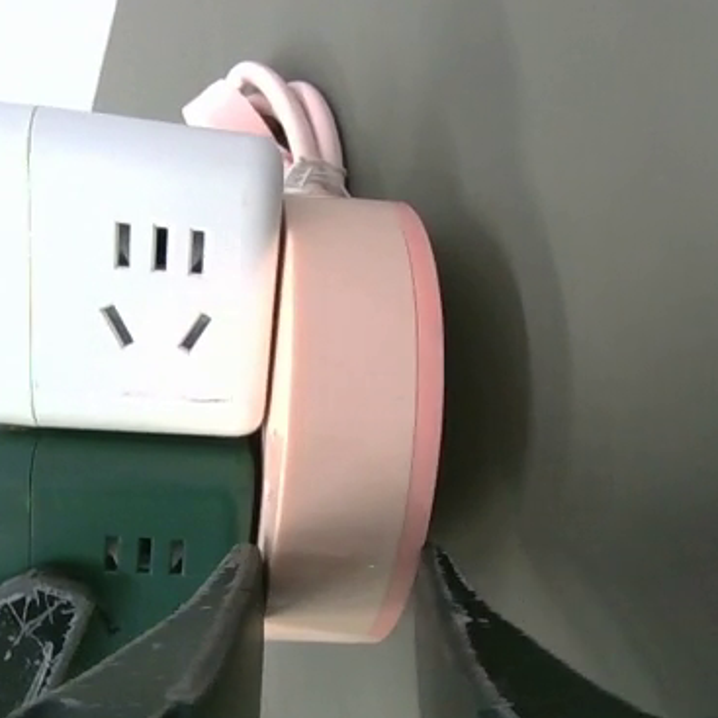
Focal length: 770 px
**Question:** Do you need to move left to be aligned with the plug at pixel [112, 243]?
**Answer:** yep

